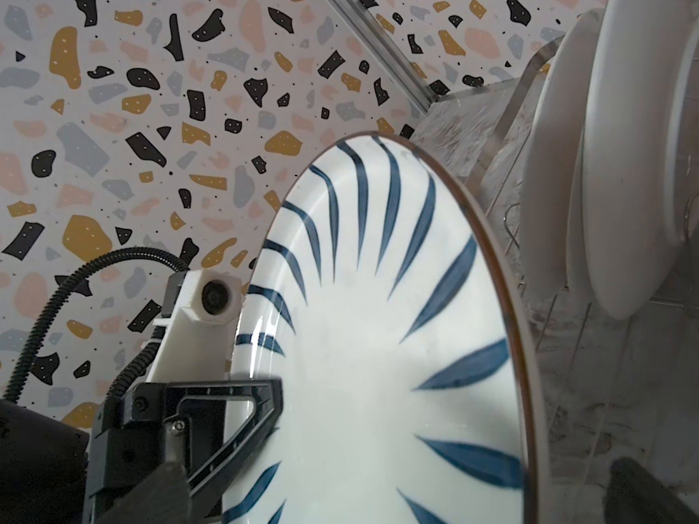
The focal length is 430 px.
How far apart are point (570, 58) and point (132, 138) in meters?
0.646

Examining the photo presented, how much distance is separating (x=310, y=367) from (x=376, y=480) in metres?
0.064

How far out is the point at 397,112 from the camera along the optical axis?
2.720ft

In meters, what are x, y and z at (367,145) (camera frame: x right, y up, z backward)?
(0.008, 0.043, -0.165)

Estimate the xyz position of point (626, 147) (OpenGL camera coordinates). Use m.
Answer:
(0.118, 0.045, -0.166)

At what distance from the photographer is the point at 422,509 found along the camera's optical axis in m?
0.128

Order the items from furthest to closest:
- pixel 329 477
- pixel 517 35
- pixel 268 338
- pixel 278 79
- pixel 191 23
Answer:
pixel 278 79
pixel 191 23
pixel 517 35
pixel 268 338
pixel 329 477

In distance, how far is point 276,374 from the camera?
0.750 feet

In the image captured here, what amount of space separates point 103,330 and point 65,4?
1.438 ft

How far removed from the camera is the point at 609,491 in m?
0.090

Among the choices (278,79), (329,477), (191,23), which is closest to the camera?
(329,477)

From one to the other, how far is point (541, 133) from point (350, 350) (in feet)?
0.469

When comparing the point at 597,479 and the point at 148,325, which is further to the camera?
the point at 148,325

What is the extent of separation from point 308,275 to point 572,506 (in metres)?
0.219

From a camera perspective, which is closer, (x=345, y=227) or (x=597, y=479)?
(x=345, y=227)

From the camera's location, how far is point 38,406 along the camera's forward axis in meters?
0.691

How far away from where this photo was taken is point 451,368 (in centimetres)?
12.4

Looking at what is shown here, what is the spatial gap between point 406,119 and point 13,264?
0.664 metres

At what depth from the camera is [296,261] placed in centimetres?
22.1

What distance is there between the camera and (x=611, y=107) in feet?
0.529

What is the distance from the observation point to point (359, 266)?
174mm

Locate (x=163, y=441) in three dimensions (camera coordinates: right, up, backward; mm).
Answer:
(-96, -88, -244)
